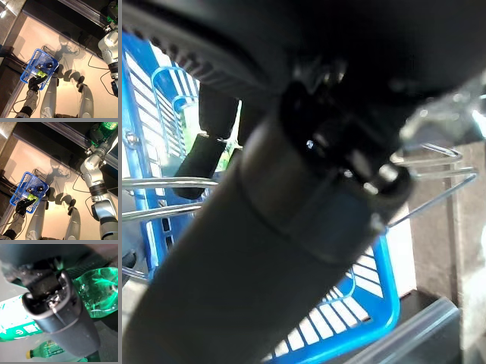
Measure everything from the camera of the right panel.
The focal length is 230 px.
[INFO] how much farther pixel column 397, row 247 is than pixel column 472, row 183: 3.6 inches
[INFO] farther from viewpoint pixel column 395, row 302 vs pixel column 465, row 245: pixel column 465, row 245
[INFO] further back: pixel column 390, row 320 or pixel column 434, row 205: pixel column 434, row 205
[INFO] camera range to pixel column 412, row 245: 26.9 inches
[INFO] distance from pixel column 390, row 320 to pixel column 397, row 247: 16.9 inches
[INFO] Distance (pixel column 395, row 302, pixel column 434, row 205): 16.8 inches
